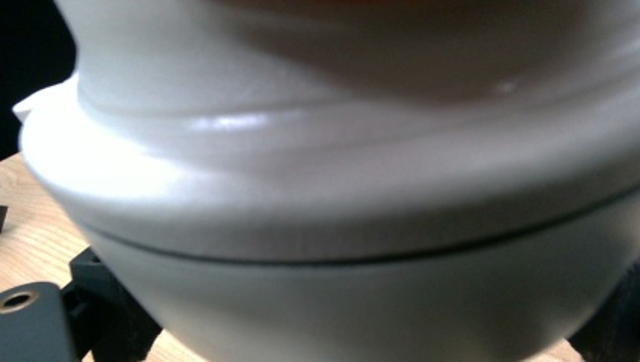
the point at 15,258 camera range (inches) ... 10
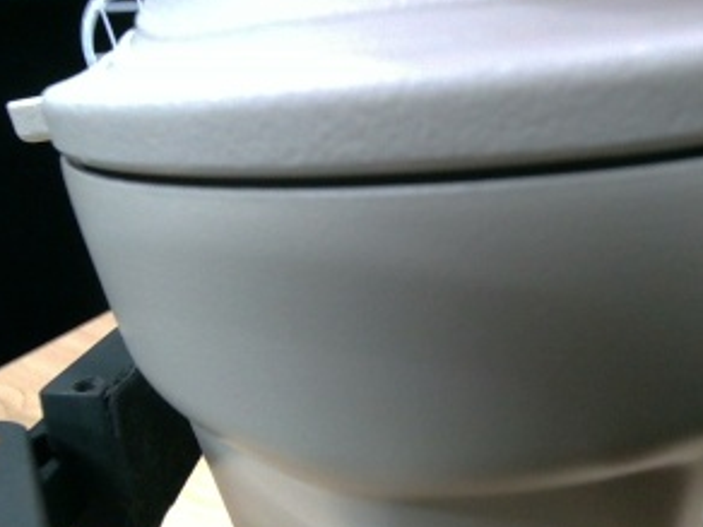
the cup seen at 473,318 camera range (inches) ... 2
